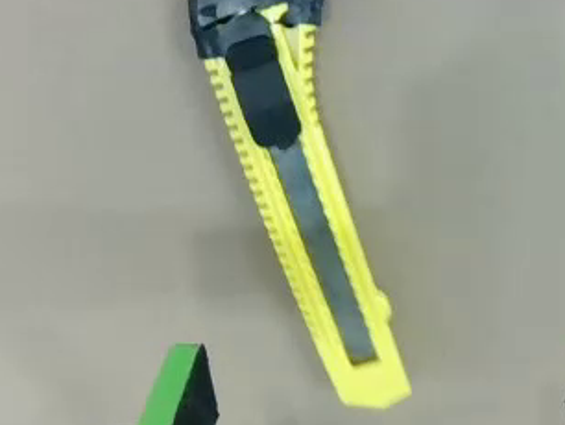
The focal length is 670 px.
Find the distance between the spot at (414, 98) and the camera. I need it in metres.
About 0.184 meters.
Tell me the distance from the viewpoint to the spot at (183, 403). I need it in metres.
About 0.121 meters.
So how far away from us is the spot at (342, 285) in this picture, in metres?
About 0.197 meters.
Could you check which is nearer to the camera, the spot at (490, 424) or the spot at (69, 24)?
The spot at (69, 24).
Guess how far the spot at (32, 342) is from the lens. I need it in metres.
About 0.221 meters.
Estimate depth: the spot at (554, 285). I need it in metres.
About 0.201 meters.
